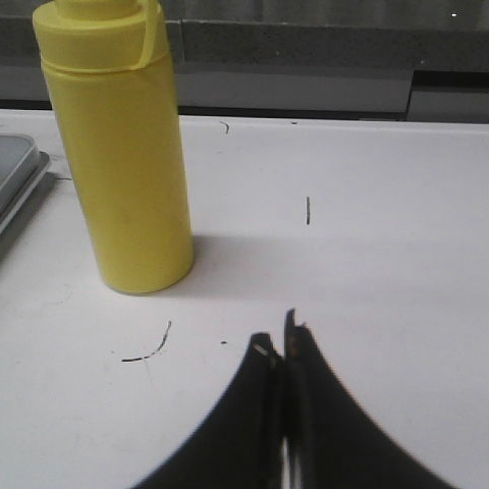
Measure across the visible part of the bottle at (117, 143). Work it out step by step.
Actual size ≈ 6.0 cm
Edges: (65, 153), (180, 132)
Size in pixels = √((180 − 65)² + (153 − 132)²) = 117 px
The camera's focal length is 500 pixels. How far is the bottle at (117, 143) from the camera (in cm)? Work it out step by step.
Distance = focal length × actual size ÷ size in pixels = 500 × 6.0 ÷ 117 = 25.6 cm
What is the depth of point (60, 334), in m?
0.295
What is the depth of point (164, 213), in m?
0.277
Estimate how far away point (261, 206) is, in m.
0.402
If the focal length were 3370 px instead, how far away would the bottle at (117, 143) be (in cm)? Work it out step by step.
Distance = focal length × actual size ÷ size in pixels = 3370 × 6.0 ÷ 117 = 172.8 cm
